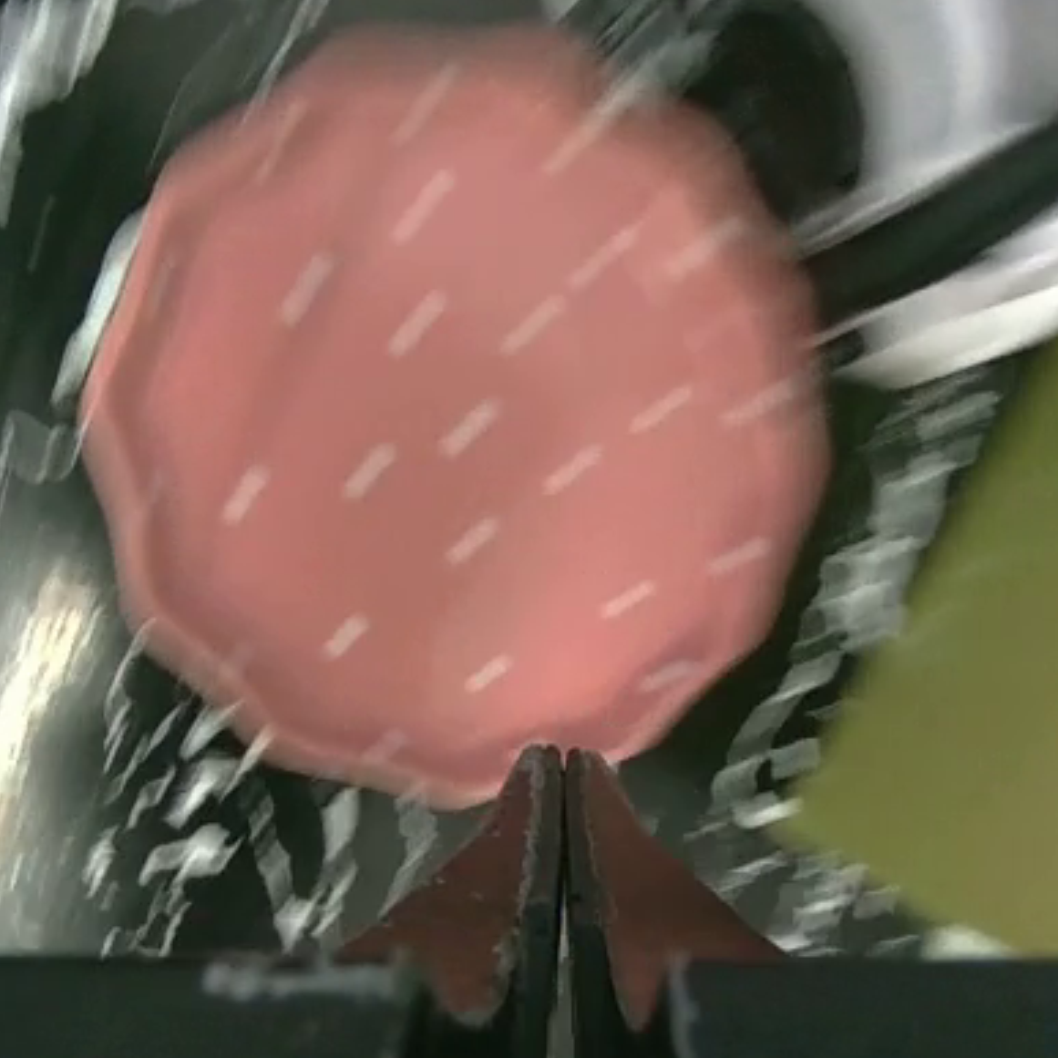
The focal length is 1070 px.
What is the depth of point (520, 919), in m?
0.087
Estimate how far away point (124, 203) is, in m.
0.276
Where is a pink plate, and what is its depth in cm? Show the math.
Position in the image: (457, 425)
Edges: (336, 776), (586, 53)
Apparent size = √((586 - 336)² + (776 - 53)²) = 765 px
Actual size ≈ 22.6 cm
Distance = focal length × actual size / apparent size = 1070 × 22.6 / 765 = 31.6 cm
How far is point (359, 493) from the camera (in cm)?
29.9
